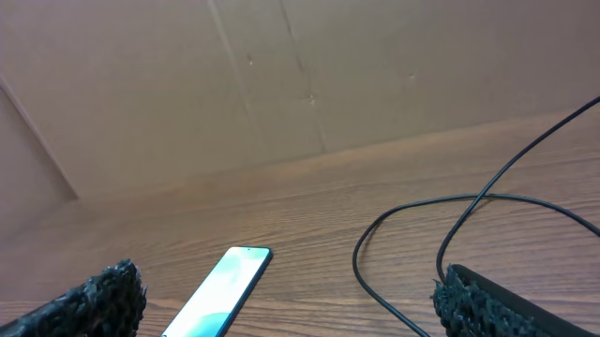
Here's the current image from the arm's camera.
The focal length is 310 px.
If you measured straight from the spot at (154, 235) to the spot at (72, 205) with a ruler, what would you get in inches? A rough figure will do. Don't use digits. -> Twenty-two inches.
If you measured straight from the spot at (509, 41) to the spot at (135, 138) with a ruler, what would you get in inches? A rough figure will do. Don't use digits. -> Thirty-two inches.
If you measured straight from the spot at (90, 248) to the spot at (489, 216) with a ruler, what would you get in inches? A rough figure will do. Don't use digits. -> Twenty-eight inches.
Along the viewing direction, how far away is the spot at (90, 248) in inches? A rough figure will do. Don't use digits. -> Twenty-four inches.
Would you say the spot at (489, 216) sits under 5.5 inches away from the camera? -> No.
